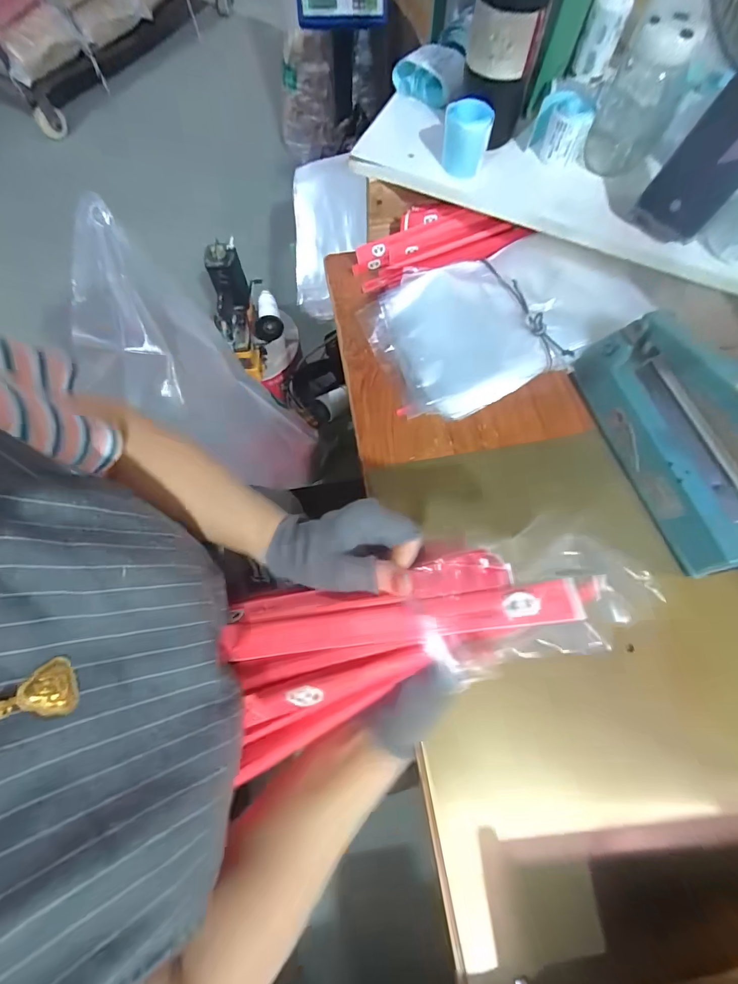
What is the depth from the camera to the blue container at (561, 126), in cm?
50.0
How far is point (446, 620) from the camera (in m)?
0.24
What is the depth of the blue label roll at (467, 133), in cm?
48.7
